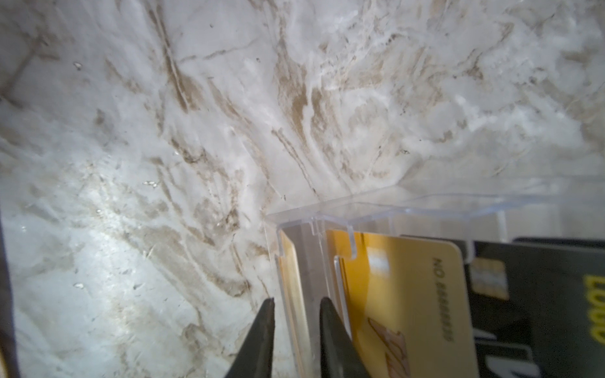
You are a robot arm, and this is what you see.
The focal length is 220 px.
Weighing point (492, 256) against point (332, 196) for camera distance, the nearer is point (492, 256).
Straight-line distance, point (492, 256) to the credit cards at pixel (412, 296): twenty-six millimetres.
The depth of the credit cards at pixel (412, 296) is seventy-five millimetres.
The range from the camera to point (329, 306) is eighty-eight millimetres.
